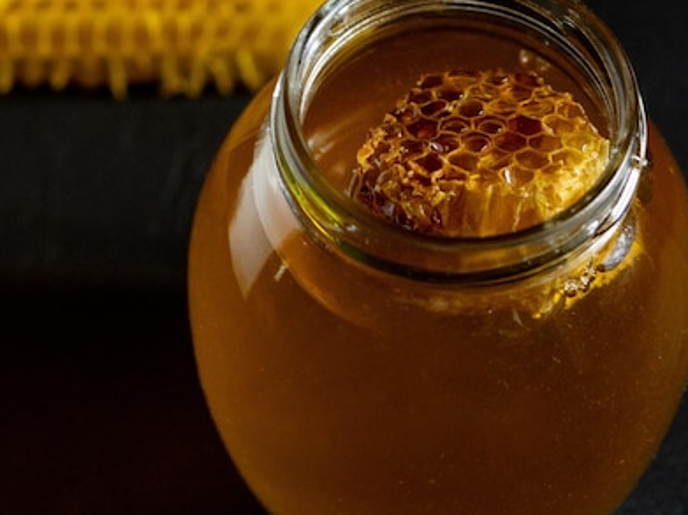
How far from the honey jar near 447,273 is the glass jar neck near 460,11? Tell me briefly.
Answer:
Just about 2.7 in.
